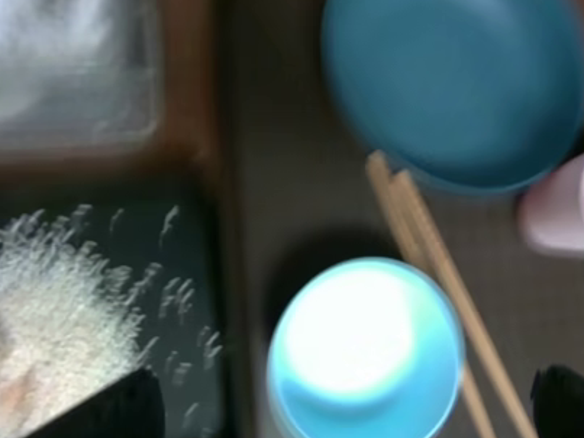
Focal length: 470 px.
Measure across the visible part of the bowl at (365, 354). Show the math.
Real span ≈ 12.1 cm
Edges: (267, 367), (461, 367)
Span in the image = 461 - 267 = 194 px
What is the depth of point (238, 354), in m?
0.307
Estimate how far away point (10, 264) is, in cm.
27.9
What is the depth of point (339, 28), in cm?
32.4
